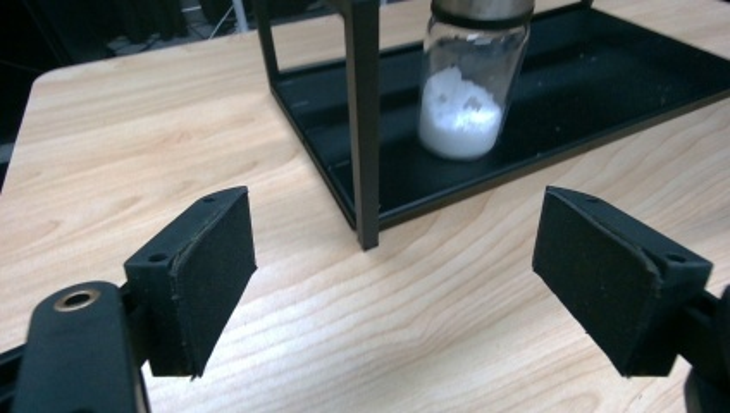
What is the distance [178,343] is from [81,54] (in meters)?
1.712

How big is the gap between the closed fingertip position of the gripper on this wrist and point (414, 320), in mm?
100

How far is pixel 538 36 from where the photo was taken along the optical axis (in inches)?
15.33

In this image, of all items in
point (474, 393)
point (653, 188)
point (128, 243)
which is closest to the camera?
point (474, 393)

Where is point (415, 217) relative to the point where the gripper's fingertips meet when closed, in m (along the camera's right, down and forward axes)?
(0.023, 0.005, 0.128)

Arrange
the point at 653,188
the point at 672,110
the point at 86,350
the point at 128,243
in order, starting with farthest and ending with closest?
1. the point at 672,110
2. the point at 653,188
3. the point at 128,243
4. the point at 86,350

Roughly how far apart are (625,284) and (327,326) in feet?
0.475

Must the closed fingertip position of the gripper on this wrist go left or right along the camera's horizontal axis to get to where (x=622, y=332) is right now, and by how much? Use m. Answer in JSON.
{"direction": "right", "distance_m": 0.042}

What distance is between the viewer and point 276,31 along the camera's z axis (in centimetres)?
44.5

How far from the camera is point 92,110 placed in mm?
332

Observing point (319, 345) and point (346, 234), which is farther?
point (346, 234)

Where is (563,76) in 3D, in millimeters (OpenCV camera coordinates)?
(178, -117, 333)

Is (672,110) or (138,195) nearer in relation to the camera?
(138,195)

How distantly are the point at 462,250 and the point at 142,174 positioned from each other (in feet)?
0.762

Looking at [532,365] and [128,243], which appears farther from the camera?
[128,243]

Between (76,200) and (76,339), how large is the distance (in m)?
0.256

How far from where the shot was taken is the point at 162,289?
67 mm

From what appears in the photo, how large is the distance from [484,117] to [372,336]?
0.146 meters

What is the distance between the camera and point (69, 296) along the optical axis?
63 millimetres

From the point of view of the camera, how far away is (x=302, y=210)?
0.245m

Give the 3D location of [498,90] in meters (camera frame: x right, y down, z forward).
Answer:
(0.078, -0.068, 0.219)

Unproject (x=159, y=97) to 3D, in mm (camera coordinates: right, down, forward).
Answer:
(-193, -103, 347)

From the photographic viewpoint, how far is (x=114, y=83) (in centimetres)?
36.7

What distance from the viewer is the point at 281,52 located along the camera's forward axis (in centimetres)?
40.7

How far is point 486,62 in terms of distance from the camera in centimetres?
20.4

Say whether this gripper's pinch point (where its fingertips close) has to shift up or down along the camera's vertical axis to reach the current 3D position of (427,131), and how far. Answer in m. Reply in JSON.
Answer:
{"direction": "up", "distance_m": 0.052}
